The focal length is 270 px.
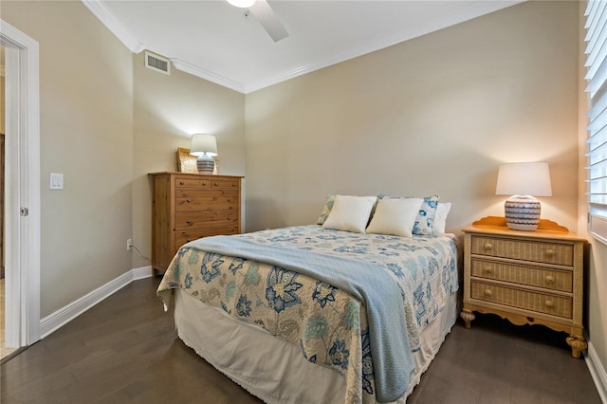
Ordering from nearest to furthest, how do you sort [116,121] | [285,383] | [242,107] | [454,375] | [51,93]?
[285,383], [454,375], [51,93], [116,121], [242,107]

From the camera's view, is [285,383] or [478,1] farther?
[478,1]

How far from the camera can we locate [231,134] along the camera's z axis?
169 inches

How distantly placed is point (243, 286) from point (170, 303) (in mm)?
1198

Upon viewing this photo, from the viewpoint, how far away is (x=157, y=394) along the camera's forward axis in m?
1.38

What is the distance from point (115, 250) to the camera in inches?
113

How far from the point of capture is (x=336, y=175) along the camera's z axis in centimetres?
342

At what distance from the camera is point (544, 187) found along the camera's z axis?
6.47ft

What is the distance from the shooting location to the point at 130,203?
3.15 meters

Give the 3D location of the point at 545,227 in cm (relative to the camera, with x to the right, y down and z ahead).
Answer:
(194, 20, 217)

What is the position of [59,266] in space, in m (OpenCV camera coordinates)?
(-1.92, 0.50, 2.12)

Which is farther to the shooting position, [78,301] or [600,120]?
[78,301]

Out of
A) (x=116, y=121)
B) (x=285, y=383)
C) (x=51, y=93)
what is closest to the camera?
(x=285, y=383)

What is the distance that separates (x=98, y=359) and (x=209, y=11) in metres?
2.97

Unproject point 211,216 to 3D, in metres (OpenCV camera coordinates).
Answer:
(-1.15, 0.19, 3.41)

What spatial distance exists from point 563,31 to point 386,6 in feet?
4.61

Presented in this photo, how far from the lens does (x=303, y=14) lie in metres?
2.61

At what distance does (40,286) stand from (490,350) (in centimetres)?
316

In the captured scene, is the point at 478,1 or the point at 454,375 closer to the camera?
the point at 454,375

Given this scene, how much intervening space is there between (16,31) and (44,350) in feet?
6.76

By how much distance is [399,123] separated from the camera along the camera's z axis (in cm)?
291

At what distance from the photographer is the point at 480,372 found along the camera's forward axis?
158cm

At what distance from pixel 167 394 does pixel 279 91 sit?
12.2 feet
